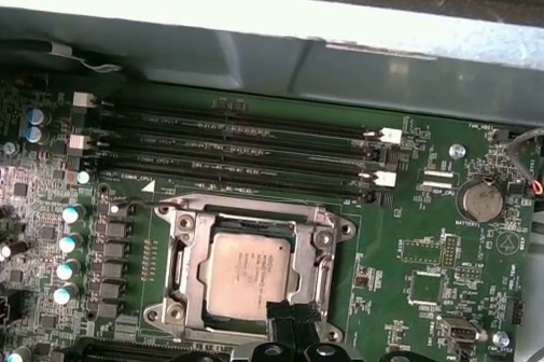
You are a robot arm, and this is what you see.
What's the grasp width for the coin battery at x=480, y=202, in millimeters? 23 millimeters
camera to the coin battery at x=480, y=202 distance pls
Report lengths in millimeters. 213 millimeters
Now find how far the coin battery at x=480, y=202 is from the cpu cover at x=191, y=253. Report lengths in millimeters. 147 millimeters
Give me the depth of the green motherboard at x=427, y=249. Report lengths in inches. 9 inches
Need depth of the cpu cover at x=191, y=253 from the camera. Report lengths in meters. 0.21 meters
